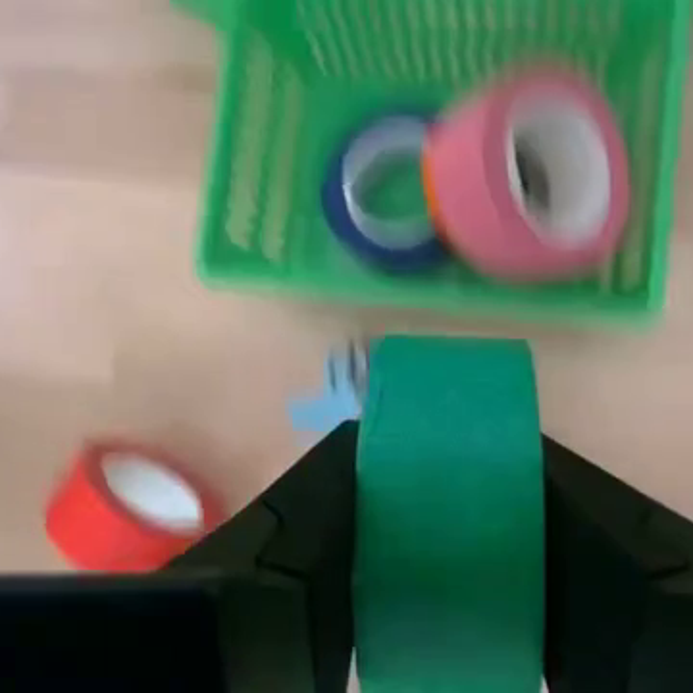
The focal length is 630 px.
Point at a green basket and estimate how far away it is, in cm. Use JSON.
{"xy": [628, 231], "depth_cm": 20.4}
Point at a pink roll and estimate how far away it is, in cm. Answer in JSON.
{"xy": [524, 170], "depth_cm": 19.7}
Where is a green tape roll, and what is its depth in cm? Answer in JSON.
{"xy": [443, 443], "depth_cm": 8.4}
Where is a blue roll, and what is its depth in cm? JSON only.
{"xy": [382, 189], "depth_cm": 25.2}
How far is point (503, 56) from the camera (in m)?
0.237
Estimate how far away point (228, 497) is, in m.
0.266
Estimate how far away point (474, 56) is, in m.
0.239
